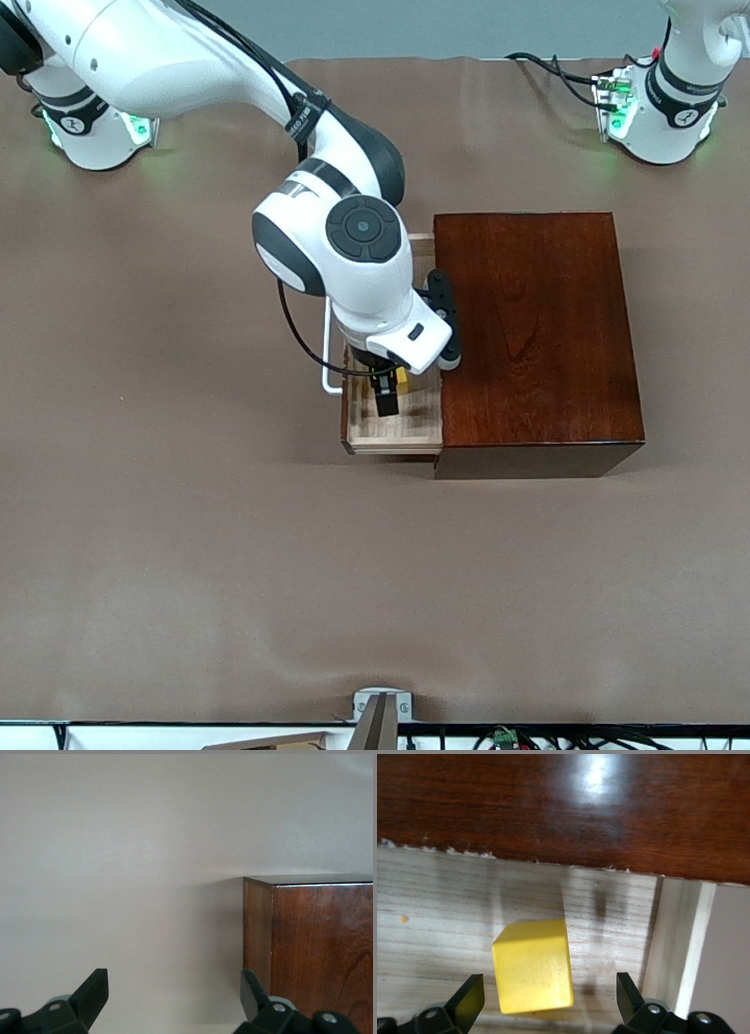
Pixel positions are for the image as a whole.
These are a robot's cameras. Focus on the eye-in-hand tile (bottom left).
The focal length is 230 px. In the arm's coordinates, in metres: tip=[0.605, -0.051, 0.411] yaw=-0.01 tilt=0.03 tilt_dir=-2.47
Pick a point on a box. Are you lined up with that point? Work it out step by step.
Box: pixel (314, 941)
Spot straight below the gripper: (188, 903)
Error right in the image ≈ 0.212 m
Error up in the image ≈ -0.038 m
Image right, in the arm's axes = (cos(yaw), sin(yaw)) = (cos(-0.01), sin(-0.01)) = (1.000, -0.010)
Image up, in the arm's axes = (-sin(yaw), cos(yaw)) = (0.010, 1.000)
Move = error right * image right + error up * image up = 0.212 * (1.000, -0.010) + (-0.038) * (0.010, 1.000) = (0.212, -0.040) m
Target = tip + move = (0.605, -0.051) + (0.212, -0.040) = (0.817, -0.091) m
Length of the move = sqrt(0.212^2 + (-0.040)^2) = 0.216 m
Lined up (within 0.02 m)? 0.216 >= 0.02, so no
